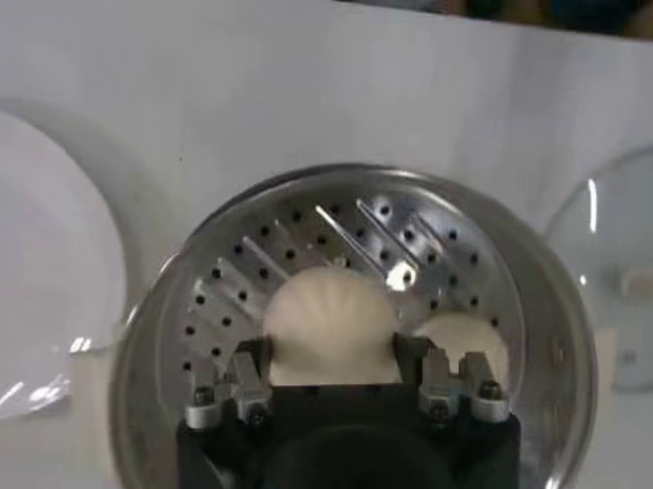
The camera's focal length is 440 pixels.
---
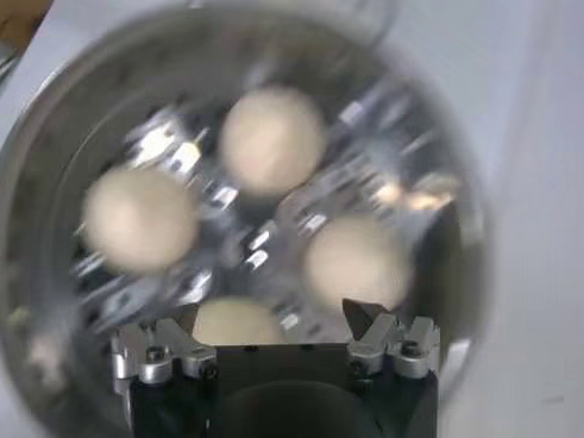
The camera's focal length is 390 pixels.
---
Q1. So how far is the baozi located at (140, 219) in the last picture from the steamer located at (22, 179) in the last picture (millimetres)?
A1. 71

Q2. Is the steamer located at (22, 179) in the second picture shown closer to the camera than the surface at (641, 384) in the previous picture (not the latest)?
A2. yes

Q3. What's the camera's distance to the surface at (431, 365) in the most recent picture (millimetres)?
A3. 155

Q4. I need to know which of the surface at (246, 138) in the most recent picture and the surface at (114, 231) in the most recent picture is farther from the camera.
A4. surface at (246, 138) in the most recent picture

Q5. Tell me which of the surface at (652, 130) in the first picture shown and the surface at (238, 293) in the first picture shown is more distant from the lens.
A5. surface at (652, 130) in the first picture shown

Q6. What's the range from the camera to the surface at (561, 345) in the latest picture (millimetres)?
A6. 402

